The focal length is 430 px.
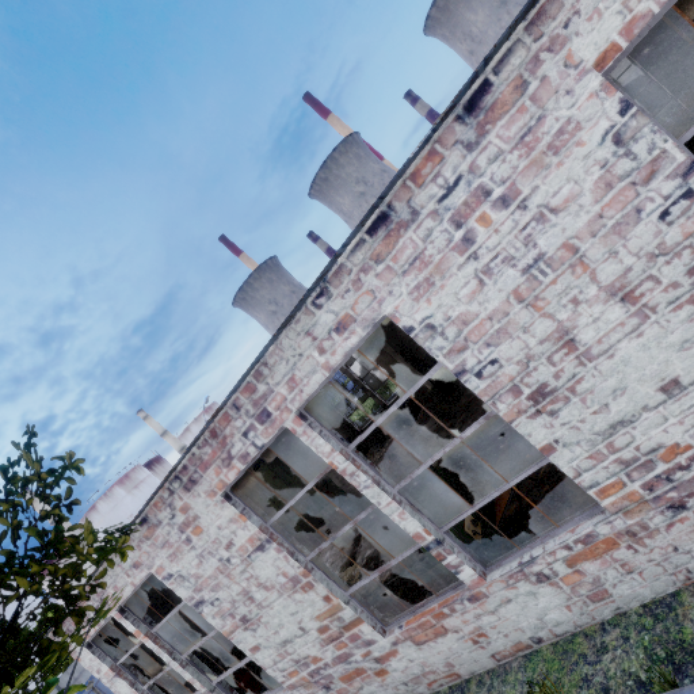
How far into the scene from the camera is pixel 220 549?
6.55 metres

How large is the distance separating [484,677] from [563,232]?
5.77 m

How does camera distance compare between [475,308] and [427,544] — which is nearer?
[475,308]

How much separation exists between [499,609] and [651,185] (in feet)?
16.3

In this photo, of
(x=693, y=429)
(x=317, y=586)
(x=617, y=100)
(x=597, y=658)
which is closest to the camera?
(x=617, y=100)

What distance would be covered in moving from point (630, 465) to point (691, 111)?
44.6ft

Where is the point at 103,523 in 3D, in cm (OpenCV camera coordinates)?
(-3928, 2855, 6844)

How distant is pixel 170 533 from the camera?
22.2 ft

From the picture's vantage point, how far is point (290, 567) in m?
6.24

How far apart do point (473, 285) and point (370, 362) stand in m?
25.4

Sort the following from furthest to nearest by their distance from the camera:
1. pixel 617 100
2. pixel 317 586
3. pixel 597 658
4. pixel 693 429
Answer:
1. pixel 317 586
2. pixel 597 658
3. pixel 693 429
4. pixel 617 100

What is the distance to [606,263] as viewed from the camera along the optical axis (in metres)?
3.79

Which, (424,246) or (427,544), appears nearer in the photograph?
(424,246)

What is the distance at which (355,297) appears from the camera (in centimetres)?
454

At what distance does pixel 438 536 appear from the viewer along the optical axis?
5359mm

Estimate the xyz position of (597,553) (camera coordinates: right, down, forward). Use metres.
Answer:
(2.74, 2.27, 4.76)

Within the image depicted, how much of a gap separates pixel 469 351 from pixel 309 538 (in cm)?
1326

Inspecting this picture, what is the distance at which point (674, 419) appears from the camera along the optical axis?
406cm

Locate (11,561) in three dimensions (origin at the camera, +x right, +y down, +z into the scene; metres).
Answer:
(-2.86, 1.83, 3.58)

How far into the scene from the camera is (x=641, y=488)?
14.3ft

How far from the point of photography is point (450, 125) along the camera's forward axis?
12.4 ft

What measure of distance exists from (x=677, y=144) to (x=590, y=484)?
10.4ft

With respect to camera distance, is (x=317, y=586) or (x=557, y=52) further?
(x=317, y=586)
